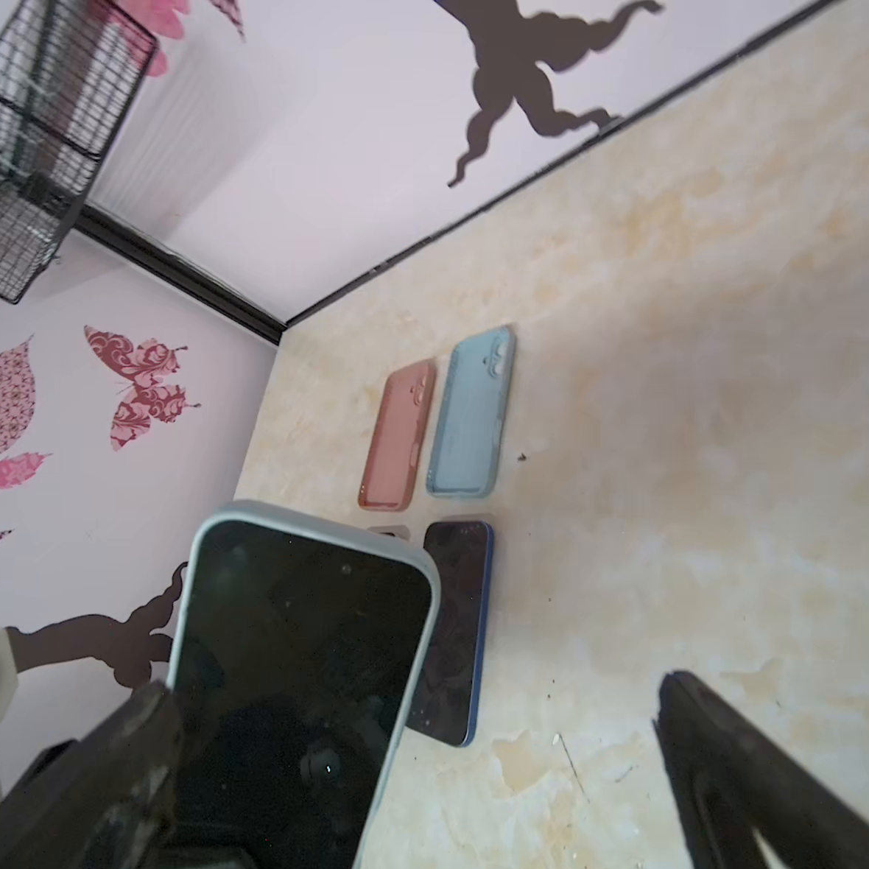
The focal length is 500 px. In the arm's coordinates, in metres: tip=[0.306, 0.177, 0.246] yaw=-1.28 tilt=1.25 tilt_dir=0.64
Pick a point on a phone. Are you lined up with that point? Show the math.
Phone: at (295, 650)
Where the gripper would land if lowered straight down: (774, 760)
Gap right in the picture ~ -0.061 m
Gap up in the picture ~ 0.020 m
Picture right, in the arm's axes = (cos(yaw), sin(yaw)) = (cos(-1.28), sin(-1.28)) = (0.287, -0.958)
Picture up, in the arm's axes = (-sin(yaw), cos(yaw)) = (0.958, 0.287)
Move = gap right * picture right + gap up * picture up = -0.061 * (0.287, -0.958) + 0.020 * (0.958, 0.287) = (0.002, 0.064) m
New position = tip + move = (0.306, 0.177) + (0.002, 0.064) = (0.308, 0.241) m
Length of the move = sqrt(0.002**2 + 0.064**2) = 0.064 m
Lined up (within 0.02 m)? 0.064 >= 0.02, so no
